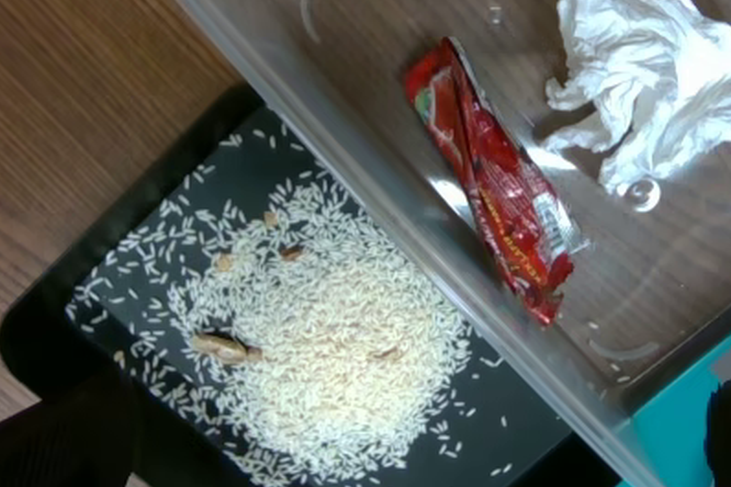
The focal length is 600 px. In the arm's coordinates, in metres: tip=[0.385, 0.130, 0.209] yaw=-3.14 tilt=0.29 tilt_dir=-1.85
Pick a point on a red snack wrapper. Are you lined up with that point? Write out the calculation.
Red snack wrapper: at (528, 230)
Going straight down, the gripper lands at: (398, 226)
Gap right in the picture: about 0.063 m
Gap up in the picture: about -0.018 m
Picture right, in the arm's axes = (cos(yaw), sin(yaw)) = (cos(-3.14), sin(-3.14)) = (-1.000, -0.002)
Picture up, in the arm's axes = (-sin(yaw), cos(yaw)) = (0.002, -1.000)
Move = gap right * picture right + gap up * picture up = 0.063 * (-1.000, -0.002) + (-0.018) * (0.002, -1.000) = (-0.063, 0.018) m
Goal = tip + move = (0.385, 0.130) + (-0.063, 0.018) = (0.322, 0.148) m
Length of the move = sqrt((-0.063)^2 + 0.018^2) = 0.066 m
Lined up (within 0.02 m)? 0.066 >= 0.02, so no
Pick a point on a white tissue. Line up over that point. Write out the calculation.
White tissue: at (684, 96)
Going straight down, the gripper lands at: (398, 226)
Gap right in the picture: about 0.125 m
Gap up in the picture: about 0.046 m
Picture right, in the arm's axes = (cos(yaw), sin(yaw)) = (cos(-3.14), sin(-3.14)) = (-1.000, -0.002)
Picture up, in the arm's axes = (-sin(yaw), cos(yaw)) = (0.002, -1.000)
Move = gap right * picture right + gap up * picture up = 0.125 * (-1.000, -0.002) + 0.046 * (0.002, -1.000) = (-0.125, -0.046) m
Goal = tip + move = (0.385, 0.130) + (-0.125, -0.046) = (0.260, 0.084) m
Length of the move = sqrt((-0.125)^2 + (-0.046)^2) = 0.133 m
Already lined up (within 0.02 m)? 0.133 >= 0.02, so no
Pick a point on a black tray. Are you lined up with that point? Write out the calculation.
Black tray: at (50, 355)
Going straight down, the gripper lands at: (398, 226)
Gap right in the picture: about -0.170 m
Gap up in the picture: about -0.085 m
Picture right, in the arm's axes = (cos(yaw), sin(yaw)) = (cos(-3.14), sin(-3.14)) = (-1.000, -0.002)
Picture up, in the arm's axes = (-sin(yaw), cos(yaw)) = (0.002, -1.000)
Move = gap right * picture right + gap up * picture up = -0.170 * (-1.000, -0.002) + (-0.085) * (0.002, -1.000) = (0.170, 0.085) m
Goal = tip + move = (0.385, 0.130) + (0.170, 0.085) = (0.555, 0.215) m
Length of the move = sqrt(0.170^2 + 0.085^2) = 0.190 m
Lined up (within 0.02 m)? 0.190 >= 0.02, so no
